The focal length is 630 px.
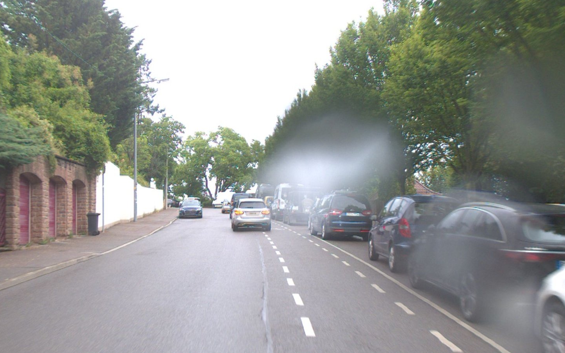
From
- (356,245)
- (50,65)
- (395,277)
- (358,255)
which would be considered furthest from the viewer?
(50,65)

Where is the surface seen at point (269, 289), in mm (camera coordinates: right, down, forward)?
(-225, 1818, 10636)

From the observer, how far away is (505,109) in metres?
12.7

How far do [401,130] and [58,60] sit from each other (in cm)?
1690

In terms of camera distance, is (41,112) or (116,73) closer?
(41,112)

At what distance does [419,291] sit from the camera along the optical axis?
34.8 feet

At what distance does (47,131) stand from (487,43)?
14.7 m

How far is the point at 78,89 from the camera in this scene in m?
28.5

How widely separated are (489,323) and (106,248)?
1495cm

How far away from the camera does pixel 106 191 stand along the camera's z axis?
31.2 metres

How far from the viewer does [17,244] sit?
59.8ft

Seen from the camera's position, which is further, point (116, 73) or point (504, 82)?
point (116, 73)

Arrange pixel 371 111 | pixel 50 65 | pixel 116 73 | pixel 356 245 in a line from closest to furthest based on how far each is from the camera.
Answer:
pixel 356 245
pixel 371 111
pixel 50 65
pixel 116 73

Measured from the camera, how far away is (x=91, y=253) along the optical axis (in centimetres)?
1765

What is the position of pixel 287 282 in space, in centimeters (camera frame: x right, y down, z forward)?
(9, 182, 1129)

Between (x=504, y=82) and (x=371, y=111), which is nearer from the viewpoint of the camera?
(x=504, y=82)

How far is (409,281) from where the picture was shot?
39.2 feet

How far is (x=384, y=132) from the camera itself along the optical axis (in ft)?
74.2

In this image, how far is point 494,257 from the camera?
24.6 ft

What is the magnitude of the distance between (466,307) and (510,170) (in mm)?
14858

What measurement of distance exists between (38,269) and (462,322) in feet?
29.8

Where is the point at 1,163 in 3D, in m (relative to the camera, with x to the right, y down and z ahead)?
(-8.20, -0.38, 18.17)

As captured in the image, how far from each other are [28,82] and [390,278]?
1929 centimetres
